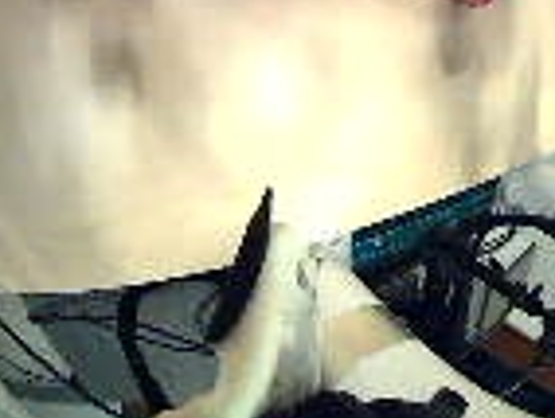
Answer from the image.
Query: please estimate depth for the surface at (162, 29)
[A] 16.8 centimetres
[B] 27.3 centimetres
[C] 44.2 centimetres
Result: A
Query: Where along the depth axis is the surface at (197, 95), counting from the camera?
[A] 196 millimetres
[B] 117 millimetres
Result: A
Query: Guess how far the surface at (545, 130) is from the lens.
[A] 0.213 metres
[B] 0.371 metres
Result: B
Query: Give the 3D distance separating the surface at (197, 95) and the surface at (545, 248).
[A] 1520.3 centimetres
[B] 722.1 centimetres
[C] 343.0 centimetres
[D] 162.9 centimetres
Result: D
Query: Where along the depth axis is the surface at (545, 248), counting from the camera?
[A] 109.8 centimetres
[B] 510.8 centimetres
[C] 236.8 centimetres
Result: A
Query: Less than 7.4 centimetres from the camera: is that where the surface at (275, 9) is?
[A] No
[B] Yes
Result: A
